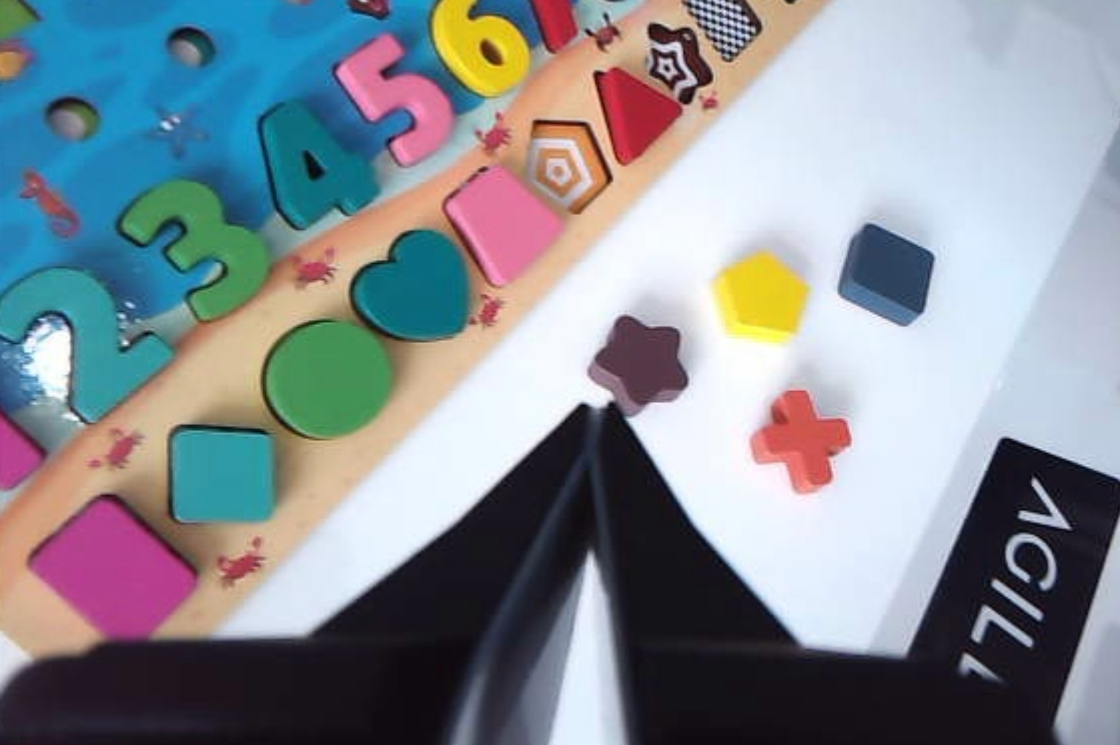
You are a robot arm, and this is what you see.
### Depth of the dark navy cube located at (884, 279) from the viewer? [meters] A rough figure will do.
Looks like 0.36 m.

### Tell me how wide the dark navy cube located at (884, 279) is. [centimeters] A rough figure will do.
4 cm, roughly.

